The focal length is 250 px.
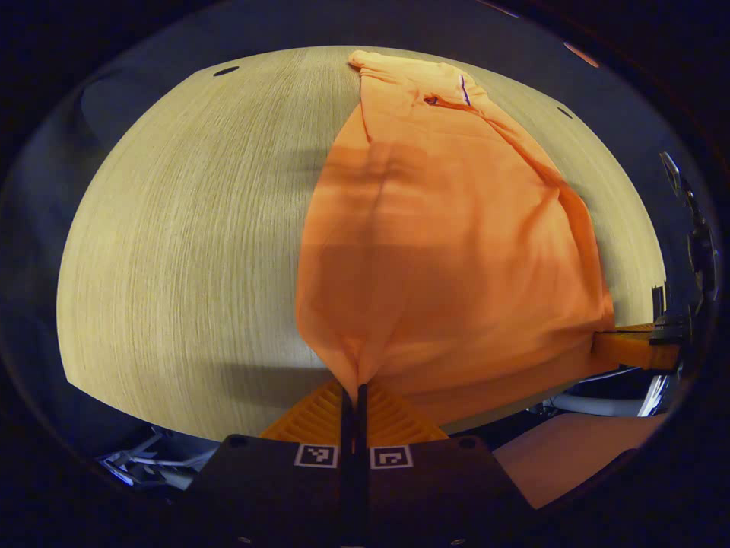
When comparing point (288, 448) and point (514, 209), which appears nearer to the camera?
point (288, 448)

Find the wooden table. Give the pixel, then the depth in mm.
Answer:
[186,251], 147 mm

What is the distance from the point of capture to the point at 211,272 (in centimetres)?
14.7

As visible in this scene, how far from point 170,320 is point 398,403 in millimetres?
166

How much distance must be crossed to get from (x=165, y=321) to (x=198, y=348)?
1.52 inches

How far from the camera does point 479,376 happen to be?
5.70 inches

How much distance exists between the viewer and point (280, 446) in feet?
0.188

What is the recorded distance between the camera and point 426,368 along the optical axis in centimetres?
14.0

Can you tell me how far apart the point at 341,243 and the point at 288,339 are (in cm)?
7.7

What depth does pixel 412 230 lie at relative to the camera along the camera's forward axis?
0.534 ft

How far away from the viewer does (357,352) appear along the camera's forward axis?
134 millimetres

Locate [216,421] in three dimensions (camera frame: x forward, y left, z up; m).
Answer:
(0.120, 0.107, -0.121)

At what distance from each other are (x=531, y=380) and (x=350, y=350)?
0.157 metres

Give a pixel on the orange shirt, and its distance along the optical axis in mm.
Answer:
[445,243], 163 mm

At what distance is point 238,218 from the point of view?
15.9 cm

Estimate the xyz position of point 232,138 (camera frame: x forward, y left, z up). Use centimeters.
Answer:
(18.3, 13.2, 15.9)

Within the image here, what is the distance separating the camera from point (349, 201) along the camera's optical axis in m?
0.166

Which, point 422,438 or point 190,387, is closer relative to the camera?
point 422,438
